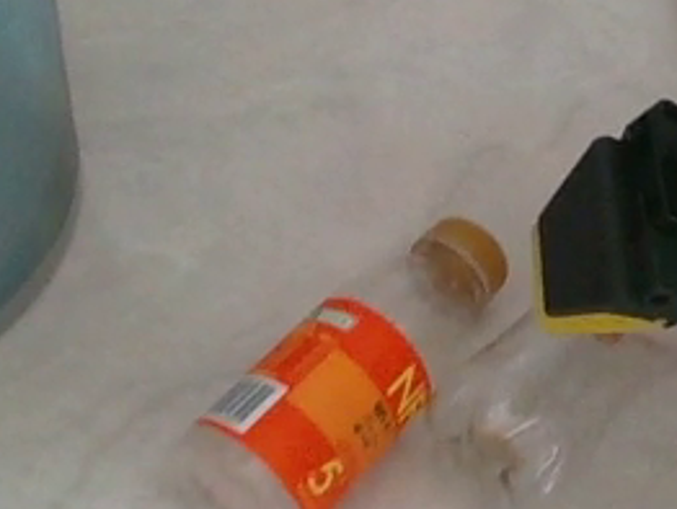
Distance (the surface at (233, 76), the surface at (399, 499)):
0.24 m
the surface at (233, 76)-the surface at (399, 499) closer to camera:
The surface at (399, 499)
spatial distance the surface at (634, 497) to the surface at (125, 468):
0.21 m
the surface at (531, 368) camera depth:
0.40 m
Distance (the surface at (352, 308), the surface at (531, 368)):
0.07 m
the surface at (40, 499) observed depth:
0.39 m
